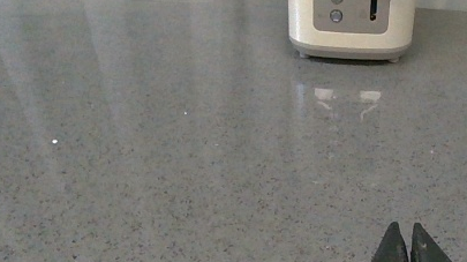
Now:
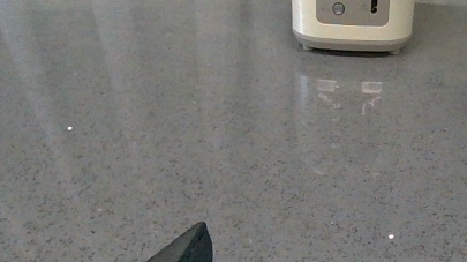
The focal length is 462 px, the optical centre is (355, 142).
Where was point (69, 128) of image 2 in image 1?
[54, 141]
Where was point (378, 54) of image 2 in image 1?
[377, 63]
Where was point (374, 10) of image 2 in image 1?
[373, 18]
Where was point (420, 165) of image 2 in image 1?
[420, 183]
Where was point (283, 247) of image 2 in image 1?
out of view
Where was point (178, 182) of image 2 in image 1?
[166, 202]
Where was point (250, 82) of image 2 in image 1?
[245, 92]
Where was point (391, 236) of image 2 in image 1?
hidden
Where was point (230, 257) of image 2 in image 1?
out of view
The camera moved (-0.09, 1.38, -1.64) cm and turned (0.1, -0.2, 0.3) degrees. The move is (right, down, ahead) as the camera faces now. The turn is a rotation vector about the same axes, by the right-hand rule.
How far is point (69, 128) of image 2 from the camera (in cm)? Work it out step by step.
In image 1: (54, 141)
Lens distortion: too large to triangulate
Depth by eye: about 41.7 cm
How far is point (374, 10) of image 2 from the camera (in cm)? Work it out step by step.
In image 1: (373, 18)
Lens distortion: small
Corrected for the turn = (373, 18) rotated by (-0.1, 0.2, -0.3) degrees = (374, 19)
Disparity in y = 19 - 10 = 9 px, too small to triangulate
Depth by eye: about 54.1 cm
